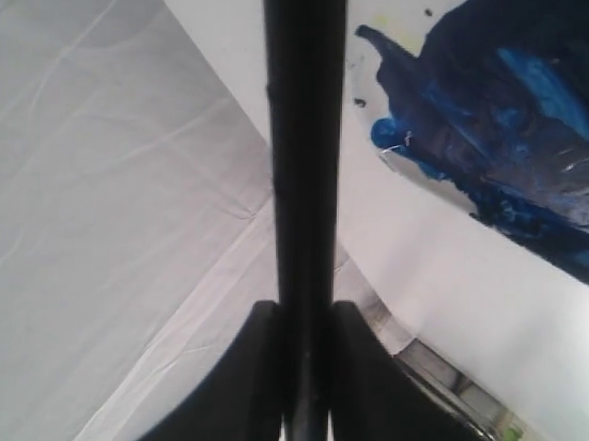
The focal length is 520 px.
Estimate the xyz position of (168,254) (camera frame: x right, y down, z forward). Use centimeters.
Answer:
(-15.2, 4.1, 64.0)

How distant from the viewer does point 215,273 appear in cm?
71.3

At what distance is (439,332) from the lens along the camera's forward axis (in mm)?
751

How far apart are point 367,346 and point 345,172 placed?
0.35 metres

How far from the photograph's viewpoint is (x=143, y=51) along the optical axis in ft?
1.62

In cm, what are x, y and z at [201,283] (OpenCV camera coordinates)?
(-12.3, 8.3, 70.4)

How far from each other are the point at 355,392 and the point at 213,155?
546 mm

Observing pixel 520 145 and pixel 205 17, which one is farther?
pixel 205 17

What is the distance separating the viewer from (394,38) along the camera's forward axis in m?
0.22

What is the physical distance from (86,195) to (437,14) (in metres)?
0.43

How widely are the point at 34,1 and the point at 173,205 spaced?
10.07 inches

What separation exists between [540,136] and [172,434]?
17.7 cm

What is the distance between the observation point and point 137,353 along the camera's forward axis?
692mm

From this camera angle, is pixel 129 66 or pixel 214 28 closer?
pixel 214 28

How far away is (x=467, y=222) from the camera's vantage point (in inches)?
12.94

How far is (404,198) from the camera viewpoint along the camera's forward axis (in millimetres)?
380

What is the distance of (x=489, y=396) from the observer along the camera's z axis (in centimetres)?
92.9

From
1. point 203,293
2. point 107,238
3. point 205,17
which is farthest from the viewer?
point 203,293

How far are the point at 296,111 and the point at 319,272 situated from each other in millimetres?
31

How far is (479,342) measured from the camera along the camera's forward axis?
60.4 cm

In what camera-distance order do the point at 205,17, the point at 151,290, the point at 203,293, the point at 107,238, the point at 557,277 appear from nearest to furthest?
the point at 557,277 → the point at 205,17 → the point at 107,238 → the point at 151,290 → the point at 203,293

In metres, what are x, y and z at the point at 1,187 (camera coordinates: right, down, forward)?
(-0.260, -0.030, 0.474)
